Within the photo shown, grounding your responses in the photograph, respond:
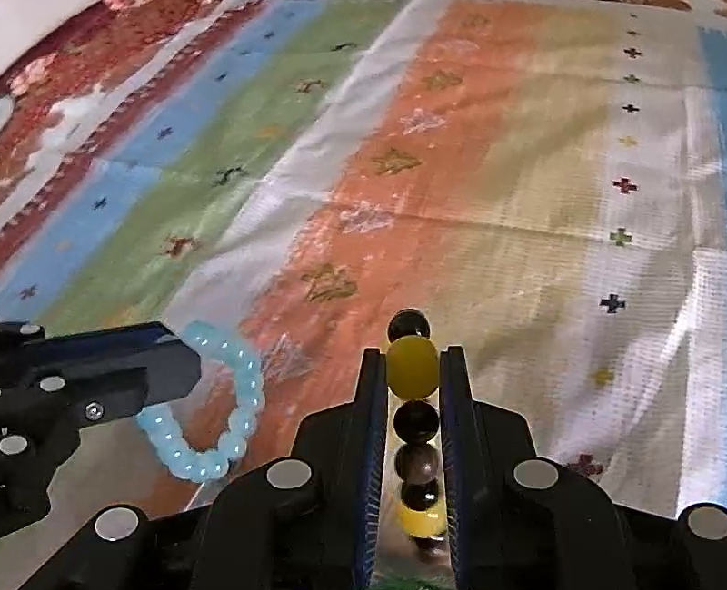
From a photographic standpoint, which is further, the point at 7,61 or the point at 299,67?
the point at 7,61

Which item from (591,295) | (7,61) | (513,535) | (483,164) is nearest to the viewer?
(513,535)

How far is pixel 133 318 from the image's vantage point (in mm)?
396

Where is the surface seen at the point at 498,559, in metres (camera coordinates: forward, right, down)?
(0.068, 0.017, 0.036)

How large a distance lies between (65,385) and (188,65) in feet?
2.116

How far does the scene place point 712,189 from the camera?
0.369 meters

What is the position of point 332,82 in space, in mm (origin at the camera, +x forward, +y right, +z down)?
(565, -36, -225)

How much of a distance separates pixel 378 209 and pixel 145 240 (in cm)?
20.1

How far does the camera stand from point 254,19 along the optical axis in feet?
2.381

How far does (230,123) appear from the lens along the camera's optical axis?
1.793ft

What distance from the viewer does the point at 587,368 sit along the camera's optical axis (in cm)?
30.6

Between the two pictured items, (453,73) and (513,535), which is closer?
(513,535)

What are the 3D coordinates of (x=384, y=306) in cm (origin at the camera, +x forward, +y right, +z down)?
(36.7, 1.4, 0.7)

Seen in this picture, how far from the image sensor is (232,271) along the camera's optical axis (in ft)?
1.346

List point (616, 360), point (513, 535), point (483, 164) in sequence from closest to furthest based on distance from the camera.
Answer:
point (513, 535), point (616, 360), point (483, 164)

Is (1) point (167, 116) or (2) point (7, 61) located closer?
(1) point (167, 116)

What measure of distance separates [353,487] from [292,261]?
0.334 metres

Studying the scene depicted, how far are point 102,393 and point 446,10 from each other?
2.138 ft

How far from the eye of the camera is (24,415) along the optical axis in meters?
0.110

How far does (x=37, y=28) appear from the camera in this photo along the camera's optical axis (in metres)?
0.859

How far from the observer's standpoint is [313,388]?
0.335 m

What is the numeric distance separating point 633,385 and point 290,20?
0.645 metres

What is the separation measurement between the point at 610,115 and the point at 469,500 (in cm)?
46.5
